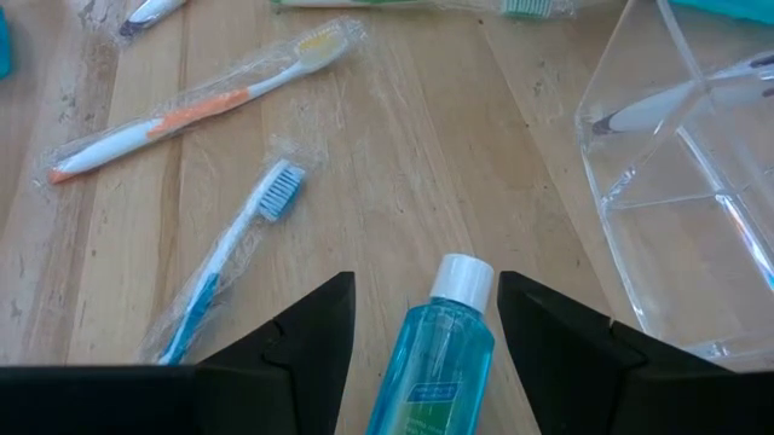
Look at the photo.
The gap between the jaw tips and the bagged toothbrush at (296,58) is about 18 cm.
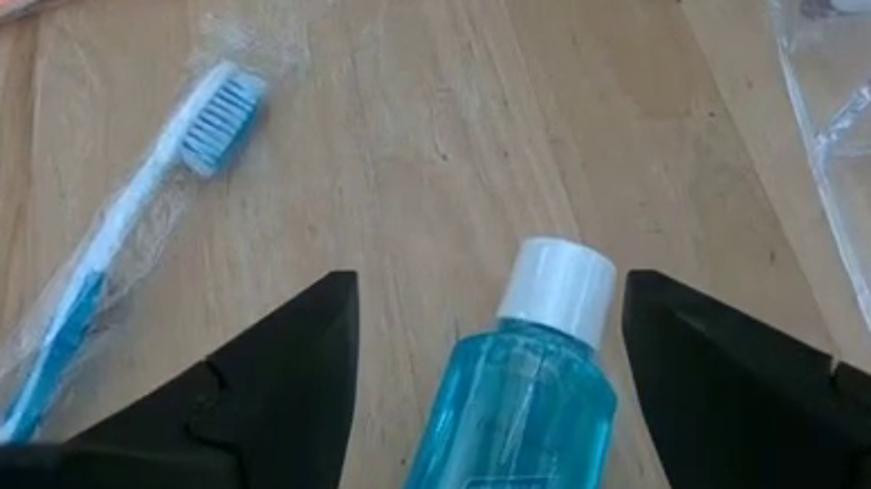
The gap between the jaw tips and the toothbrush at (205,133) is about 11 cm.
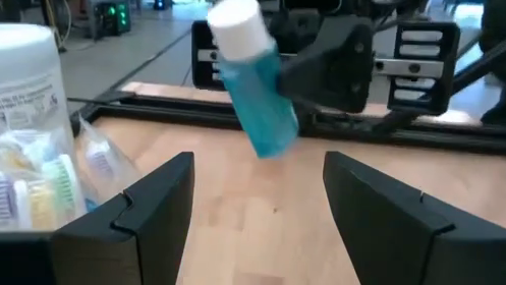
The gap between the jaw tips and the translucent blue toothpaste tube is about 5 cm.
